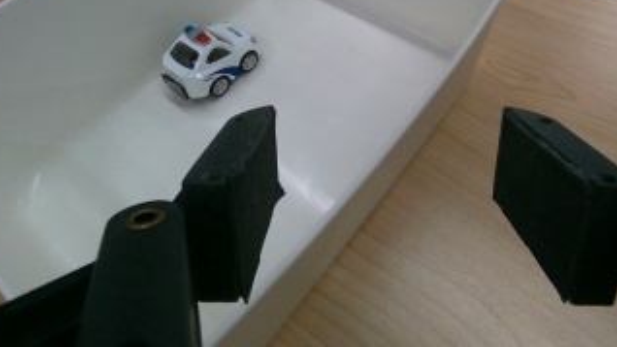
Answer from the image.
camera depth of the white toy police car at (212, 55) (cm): 26.7
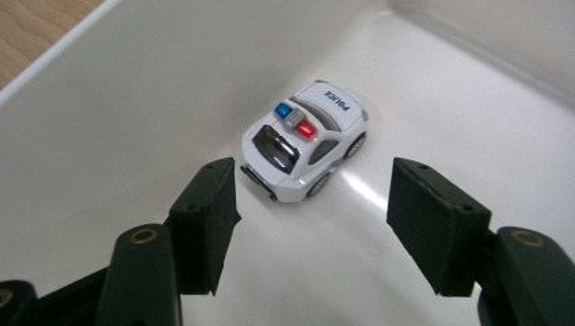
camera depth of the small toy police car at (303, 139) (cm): 12.4
